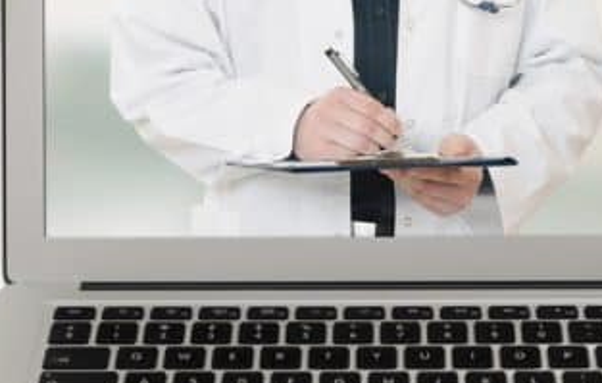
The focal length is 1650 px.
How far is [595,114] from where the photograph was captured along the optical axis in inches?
38.0

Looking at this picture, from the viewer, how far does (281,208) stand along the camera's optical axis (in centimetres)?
97

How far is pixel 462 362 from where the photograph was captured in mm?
908

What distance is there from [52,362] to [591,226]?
321mm

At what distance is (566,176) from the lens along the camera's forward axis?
3.16 feet

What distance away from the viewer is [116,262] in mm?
981

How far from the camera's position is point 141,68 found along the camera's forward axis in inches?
38.4

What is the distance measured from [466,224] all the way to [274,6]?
0.17 meters

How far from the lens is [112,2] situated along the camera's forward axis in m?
0.98

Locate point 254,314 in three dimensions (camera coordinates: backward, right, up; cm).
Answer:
(-96, -3, -7)

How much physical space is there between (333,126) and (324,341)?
126 millimetres

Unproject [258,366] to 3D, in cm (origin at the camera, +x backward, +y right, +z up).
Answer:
(-91, -2, -10)

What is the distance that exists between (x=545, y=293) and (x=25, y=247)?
1.01 ft

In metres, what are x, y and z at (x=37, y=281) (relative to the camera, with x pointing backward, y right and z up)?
(-0.99, -0.16, -0.05)

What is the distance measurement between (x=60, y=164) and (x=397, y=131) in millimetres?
199

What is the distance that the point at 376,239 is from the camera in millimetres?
976

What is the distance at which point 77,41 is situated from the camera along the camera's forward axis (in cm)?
97

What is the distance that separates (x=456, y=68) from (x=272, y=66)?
107 millimetres
